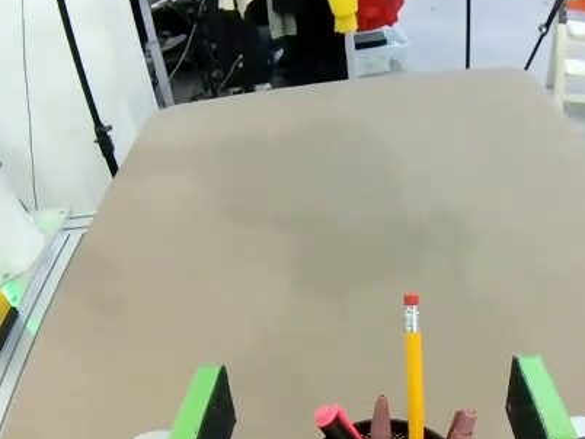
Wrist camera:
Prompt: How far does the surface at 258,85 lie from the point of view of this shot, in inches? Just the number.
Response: 116.8

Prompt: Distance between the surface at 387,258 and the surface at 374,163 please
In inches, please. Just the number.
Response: 6.4

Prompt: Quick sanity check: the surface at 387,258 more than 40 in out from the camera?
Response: no

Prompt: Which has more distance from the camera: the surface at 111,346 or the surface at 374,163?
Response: surface at 374,163

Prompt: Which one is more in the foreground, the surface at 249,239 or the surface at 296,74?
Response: surface at 249,239

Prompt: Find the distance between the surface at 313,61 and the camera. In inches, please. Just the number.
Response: 71.0

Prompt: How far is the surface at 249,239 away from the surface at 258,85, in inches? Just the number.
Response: 100.9

